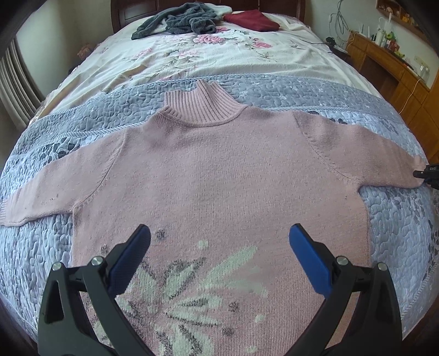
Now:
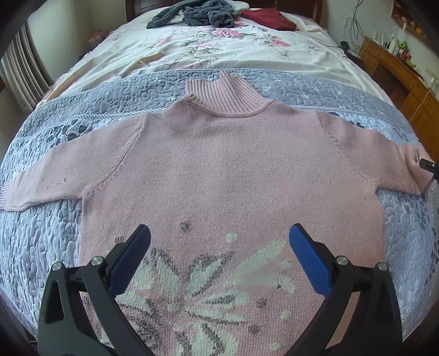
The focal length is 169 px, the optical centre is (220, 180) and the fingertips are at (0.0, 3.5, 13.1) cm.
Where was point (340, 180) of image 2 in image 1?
[317, 181]
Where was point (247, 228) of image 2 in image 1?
[217, 235]
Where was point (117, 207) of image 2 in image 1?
[102, 219]
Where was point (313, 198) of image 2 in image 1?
[286, 201]
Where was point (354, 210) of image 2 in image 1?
[333, 211]
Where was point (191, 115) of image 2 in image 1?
[167, 127]
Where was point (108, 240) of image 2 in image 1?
[96, 249]
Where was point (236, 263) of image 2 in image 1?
[207, 269]
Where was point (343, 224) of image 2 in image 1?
[321, 227]
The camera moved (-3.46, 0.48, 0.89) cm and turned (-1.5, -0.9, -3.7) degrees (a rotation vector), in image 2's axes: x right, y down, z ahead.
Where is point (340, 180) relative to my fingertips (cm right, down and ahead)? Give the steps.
In image 1: (317, 181)
Lens distortion: too large to triangulate
Depth ≈ 20.5 cm
Right of the camera ≈ 17.8 cm
Down from the camera ≈ 0.1 cm
Offset = (right, down, depth) − fingertips = (17.8, 0.1, 20.5) − (0.0, 3.5, 13.1) = (17.8, -3.4, 7.4) cm
If I closed now, would that point be between the fingertips? no
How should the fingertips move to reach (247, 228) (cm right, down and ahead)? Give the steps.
In image 1: (217, 235)
Lens distortion: small
Corrected for the turn = (217, 235) rotated by (1.5, 0.9, 3.7) degrees = (216, 230)
Parallax in x = 216 − 247 = -31 px
Pixels from centre = 216 − 220 = -4 px
Depth = (focal length × move right − pixels from centre × move ahead) ÷ parallax = (169 × (-3.46) − (-4) × 0.89) ÷ (-31) = (-584.74 − (-3.56)) ÷ (-31) = -581.18 ÷ (-31) = 18.7 cm
Right of the camera ≈ 3.1 cm
Down from the camera ≈ 5.6 cm
Offset = (right, down, depth) − fingertips = (3.1, 5.6, 18.7) − (0.0, 3.5, 13.1) = (3.1, 2.1, 5.6) cm
If I closed now, would that point be between the fingertips? no
